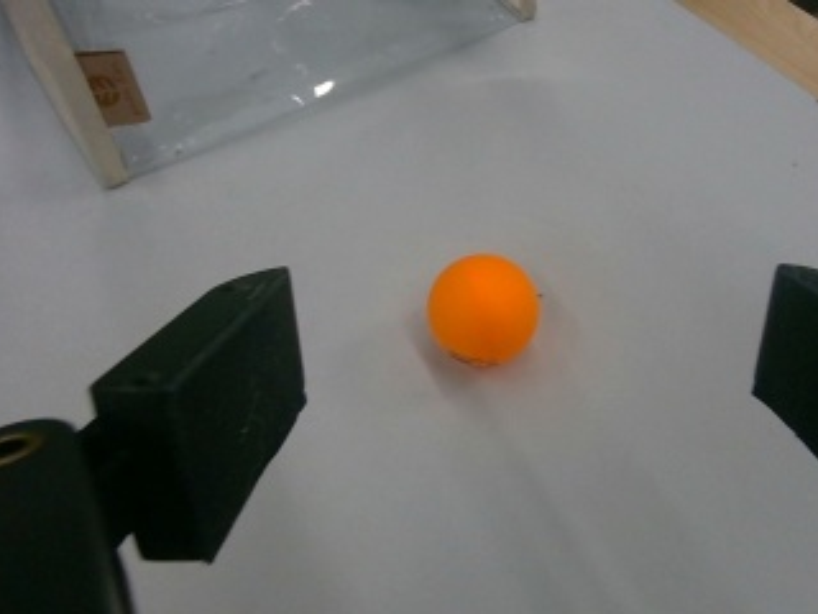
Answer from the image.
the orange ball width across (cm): 4
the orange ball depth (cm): 19
